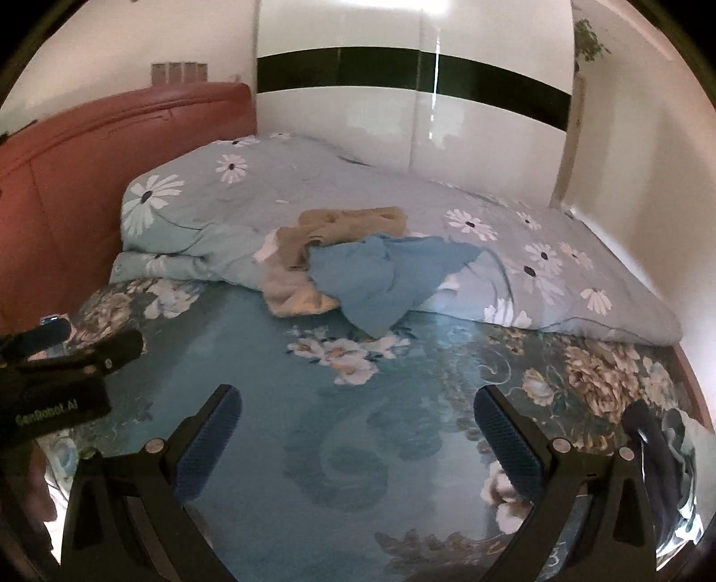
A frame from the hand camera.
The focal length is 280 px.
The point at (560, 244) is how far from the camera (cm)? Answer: 78.8cm
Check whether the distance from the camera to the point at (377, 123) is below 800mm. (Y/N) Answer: N
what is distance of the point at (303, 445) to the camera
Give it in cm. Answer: 34.1cm
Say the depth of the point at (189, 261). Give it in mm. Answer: 582mm
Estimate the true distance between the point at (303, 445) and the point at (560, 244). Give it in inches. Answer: 40.6in
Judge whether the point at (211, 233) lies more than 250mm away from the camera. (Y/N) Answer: Y
